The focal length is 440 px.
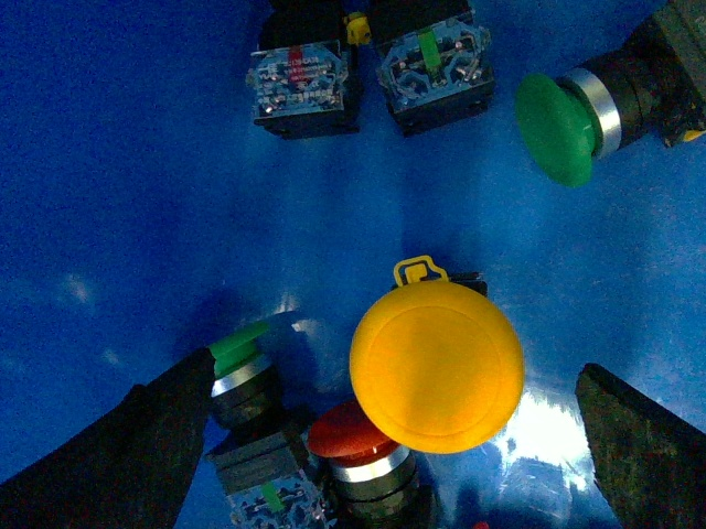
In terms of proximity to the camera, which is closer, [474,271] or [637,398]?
[637,398]

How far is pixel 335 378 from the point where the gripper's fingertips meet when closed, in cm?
7.8

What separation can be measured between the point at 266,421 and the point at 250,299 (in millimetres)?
50

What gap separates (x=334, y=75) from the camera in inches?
5.91

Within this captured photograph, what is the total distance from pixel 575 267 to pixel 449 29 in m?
0.092

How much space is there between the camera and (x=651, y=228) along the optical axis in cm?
15.1

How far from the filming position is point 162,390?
0.082 meters

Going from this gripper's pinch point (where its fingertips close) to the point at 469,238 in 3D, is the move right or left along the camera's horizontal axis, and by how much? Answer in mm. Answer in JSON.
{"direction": "right", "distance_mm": 35}

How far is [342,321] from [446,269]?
45mm

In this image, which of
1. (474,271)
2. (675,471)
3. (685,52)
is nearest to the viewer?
(675,471)

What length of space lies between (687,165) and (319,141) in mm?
133

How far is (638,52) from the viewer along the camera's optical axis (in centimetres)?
13.1

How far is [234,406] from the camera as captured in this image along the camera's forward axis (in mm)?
159

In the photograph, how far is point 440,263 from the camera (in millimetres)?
168

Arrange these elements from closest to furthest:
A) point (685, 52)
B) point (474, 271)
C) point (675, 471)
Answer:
point (675, 471)
point (685, 52)
point (474, 271)

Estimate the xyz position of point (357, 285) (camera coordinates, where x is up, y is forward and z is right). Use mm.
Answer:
(-6, 175, 2)

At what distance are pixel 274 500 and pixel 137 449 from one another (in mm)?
104

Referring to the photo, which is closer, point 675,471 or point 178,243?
point 675,471

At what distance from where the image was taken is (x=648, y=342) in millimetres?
151

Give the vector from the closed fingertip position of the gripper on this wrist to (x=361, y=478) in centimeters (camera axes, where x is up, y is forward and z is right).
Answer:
(-4.8, 4.4, -0.6)

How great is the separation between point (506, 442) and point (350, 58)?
15.1cm

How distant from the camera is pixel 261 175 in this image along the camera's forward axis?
18.5 cm

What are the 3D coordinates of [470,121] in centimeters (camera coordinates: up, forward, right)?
(5.7, 16.7, 4.5)

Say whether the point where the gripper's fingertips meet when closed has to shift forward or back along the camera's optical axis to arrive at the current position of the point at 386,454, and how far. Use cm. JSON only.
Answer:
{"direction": "forward", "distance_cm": 4.6}

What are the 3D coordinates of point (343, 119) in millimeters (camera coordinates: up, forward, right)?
(55, 159, -3)

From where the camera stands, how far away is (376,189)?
17.4 cm

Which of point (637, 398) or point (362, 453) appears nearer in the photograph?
point (637, 398)
